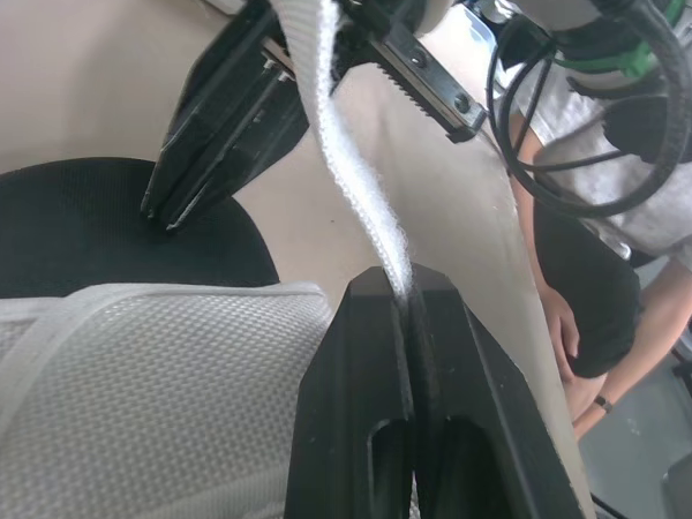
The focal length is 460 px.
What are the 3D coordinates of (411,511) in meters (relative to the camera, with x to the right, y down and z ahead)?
(0.009, 0.034, 0.062)

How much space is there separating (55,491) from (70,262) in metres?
0.061

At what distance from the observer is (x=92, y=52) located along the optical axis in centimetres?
16.9

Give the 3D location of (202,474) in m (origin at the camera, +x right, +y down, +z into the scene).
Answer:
(-0.024, 0.035, 0.075)

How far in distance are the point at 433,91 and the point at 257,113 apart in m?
0.052

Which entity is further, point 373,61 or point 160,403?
point 373,61

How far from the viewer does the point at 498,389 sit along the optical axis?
60mm

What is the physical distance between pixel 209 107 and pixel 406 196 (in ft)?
0.482

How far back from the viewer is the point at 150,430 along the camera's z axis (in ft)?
0.250

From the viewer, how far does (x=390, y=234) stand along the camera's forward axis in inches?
3.11

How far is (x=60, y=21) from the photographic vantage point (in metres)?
0.168

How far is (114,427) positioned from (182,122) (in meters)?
0.072

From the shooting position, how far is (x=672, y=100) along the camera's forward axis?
12.4cm

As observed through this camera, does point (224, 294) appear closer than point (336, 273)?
Yes

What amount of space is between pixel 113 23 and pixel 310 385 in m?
0.186

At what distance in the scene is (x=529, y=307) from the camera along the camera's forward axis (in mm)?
260

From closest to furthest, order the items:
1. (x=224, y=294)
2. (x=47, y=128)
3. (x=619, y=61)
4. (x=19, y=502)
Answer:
(x=19, y=502) → (x=224, y=294) → (x=47, y=128) → (x=619, y=61)

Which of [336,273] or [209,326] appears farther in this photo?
[336,273]

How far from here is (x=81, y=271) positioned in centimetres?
11.3

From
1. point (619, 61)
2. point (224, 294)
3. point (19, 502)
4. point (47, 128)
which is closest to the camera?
point (19, 502)

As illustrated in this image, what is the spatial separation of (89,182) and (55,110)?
0.145 feet

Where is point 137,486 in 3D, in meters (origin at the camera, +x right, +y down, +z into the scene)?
(-0.032, 0.035, 0.070)

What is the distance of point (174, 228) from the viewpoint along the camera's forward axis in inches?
5.02
